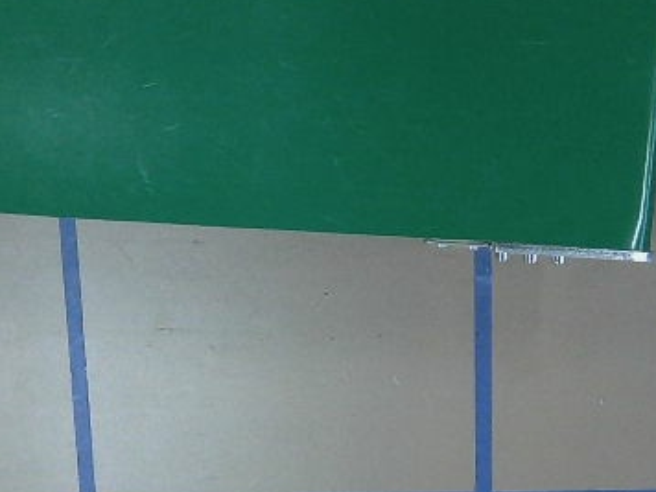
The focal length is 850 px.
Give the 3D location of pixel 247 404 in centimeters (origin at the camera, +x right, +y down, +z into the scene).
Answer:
(-4.9, 9.7, 52.1)

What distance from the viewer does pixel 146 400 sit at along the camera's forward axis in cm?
52.6

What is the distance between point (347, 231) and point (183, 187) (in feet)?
0.282

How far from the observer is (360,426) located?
20.37 inches

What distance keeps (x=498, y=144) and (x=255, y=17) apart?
13.6 centimetres

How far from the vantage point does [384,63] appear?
16.75 inches

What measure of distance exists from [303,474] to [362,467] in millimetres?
37

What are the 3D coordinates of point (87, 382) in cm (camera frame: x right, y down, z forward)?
(-14.8, 8.4, 52.7)

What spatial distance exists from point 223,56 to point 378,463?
0.258 meters

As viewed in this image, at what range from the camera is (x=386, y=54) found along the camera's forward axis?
0.425m

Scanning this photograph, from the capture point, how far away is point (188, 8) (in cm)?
43.2

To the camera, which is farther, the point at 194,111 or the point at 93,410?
the point at 93,410

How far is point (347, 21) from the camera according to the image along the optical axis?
0.425 metres

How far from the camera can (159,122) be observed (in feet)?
1.433

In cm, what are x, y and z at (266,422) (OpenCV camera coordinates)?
(-3.8, 10.9, 52.2)

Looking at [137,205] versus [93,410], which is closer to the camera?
[137,205]

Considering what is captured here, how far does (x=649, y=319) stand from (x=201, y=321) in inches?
10.56

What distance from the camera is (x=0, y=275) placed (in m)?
0.524

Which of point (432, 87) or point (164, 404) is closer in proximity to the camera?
point (432, 87)

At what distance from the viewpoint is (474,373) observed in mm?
508

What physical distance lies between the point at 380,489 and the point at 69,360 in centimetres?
20.8
